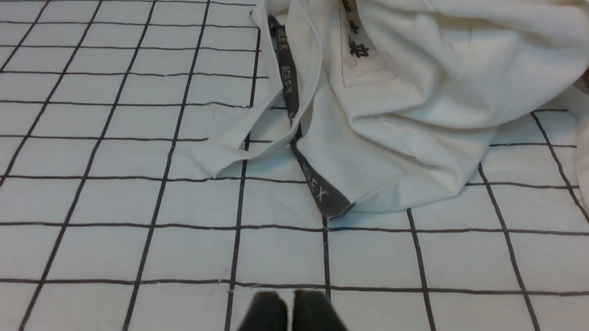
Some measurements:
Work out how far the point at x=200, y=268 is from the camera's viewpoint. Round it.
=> 30 centimeters
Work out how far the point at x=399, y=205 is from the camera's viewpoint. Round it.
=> 34 centimeters
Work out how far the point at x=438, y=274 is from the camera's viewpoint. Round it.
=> 30 centimeters
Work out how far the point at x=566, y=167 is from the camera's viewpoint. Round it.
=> 37 centimeters
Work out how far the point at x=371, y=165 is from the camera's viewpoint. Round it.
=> 34 centimeters
